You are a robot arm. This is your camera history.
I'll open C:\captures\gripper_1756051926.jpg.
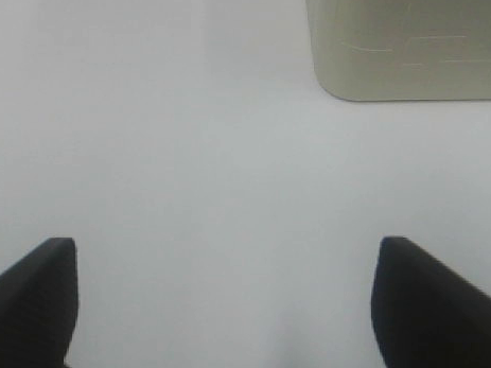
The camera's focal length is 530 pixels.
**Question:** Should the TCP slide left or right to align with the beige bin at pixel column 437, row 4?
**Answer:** Right.

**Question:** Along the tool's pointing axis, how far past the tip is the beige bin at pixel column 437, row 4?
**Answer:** 8.7 in.

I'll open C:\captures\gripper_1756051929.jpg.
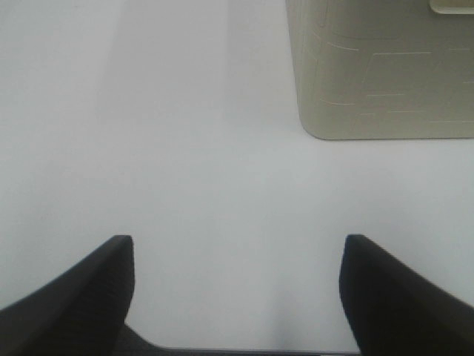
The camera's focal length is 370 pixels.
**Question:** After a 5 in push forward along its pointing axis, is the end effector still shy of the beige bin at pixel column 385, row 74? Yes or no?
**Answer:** Yes.

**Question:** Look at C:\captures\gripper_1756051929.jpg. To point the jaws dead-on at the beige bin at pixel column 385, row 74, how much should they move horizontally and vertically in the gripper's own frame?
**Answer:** Right 5.2 in, up 1.2 in.

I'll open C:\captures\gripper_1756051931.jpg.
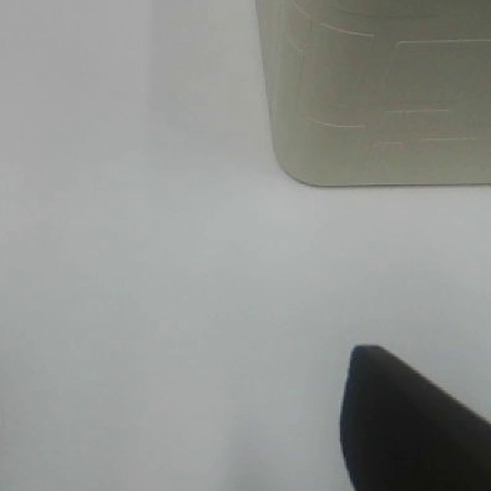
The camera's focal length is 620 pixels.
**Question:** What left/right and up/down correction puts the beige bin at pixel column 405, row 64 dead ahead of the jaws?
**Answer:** Right 4.8 in, up 1.5 in.

